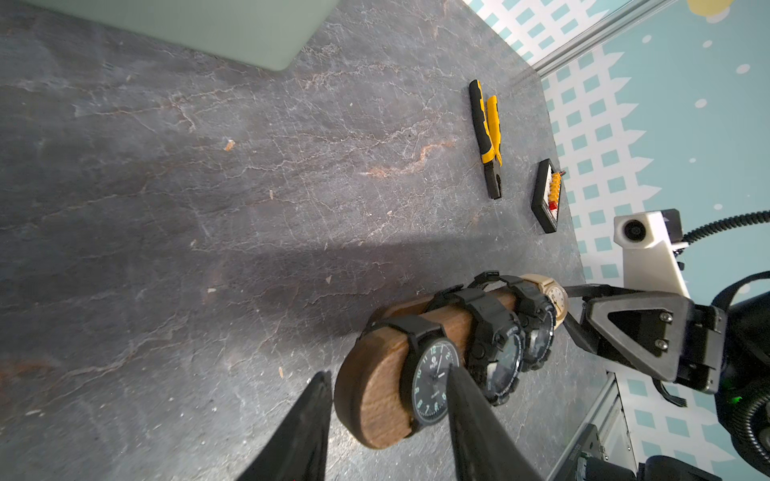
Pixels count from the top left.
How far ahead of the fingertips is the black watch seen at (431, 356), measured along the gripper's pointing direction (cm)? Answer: The black watch seen at (431, 356) is 2.9 cm ahead.
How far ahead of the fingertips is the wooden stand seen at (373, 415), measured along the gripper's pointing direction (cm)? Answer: The wooden stand seen at (373, 415) is 0.9 cm ahead.
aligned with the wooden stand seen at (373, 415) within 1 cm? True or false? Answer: false
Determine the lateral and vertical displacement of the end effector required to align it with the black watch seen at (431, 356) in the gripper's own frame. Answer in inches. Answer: The alignment correction needed for the black watch seen at (431, 356) in the tool frame is 0.8 in to the right and 0.8 in down.
